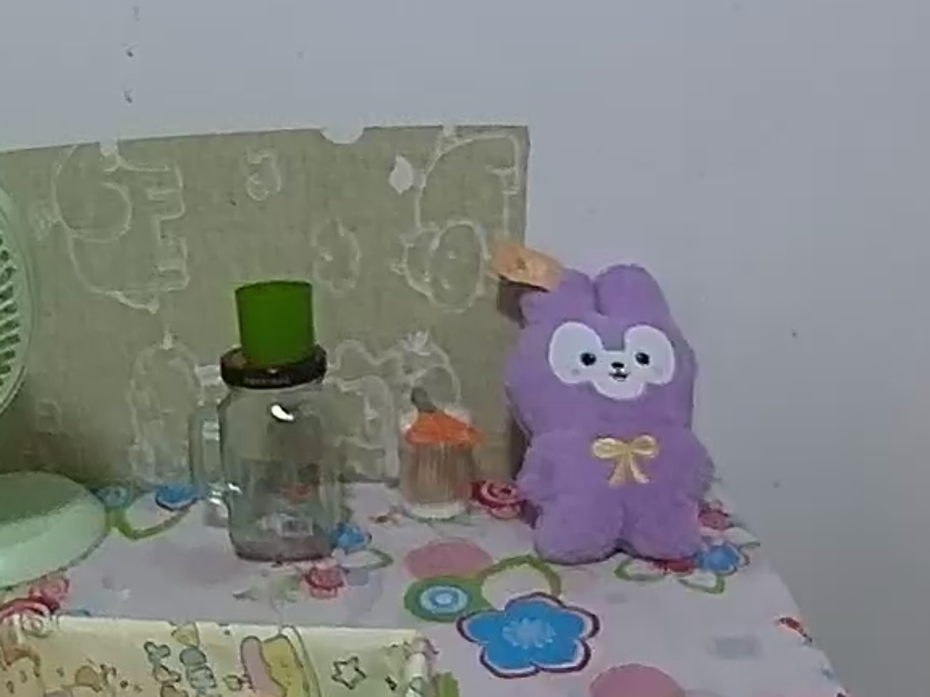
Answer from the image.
Q: How wide is the purple plush bunny located at x=600, y=375, for grasping purposes? Report lengths in cm.
A: about 11.9 centimetres
Q: Based on this photo, what's the distance between the green lid located at x=277, y=325 and the purple plush bunny located at x=600, y=375? Report lengths in cm.
A: about 22.4 centimetres
